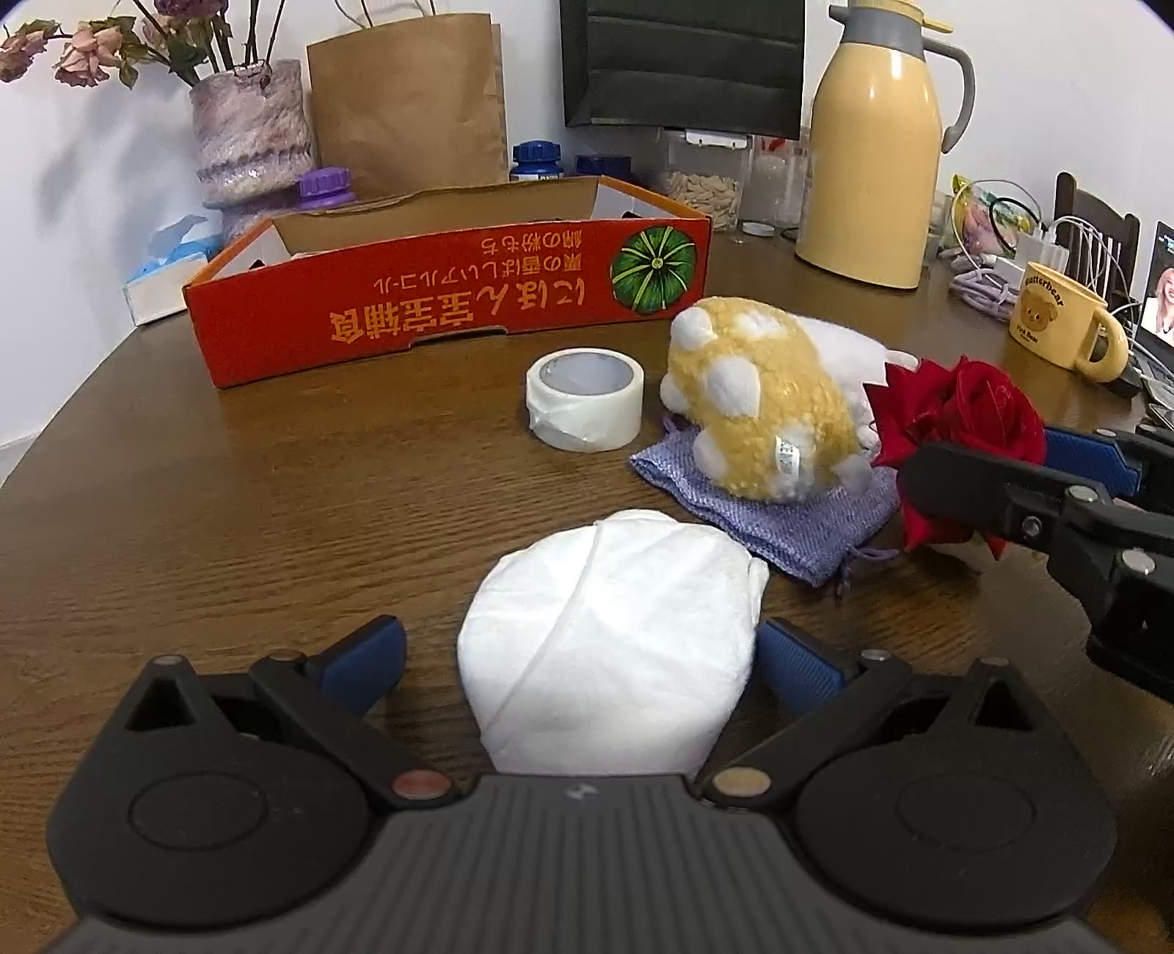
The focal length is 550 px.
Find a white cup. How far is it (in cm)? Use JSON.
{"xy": [613, 646], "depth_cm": 12.4}
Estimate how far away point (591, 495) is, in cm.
20.9
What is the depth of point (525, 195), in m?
0.47
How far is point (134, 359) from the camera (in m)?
0.34
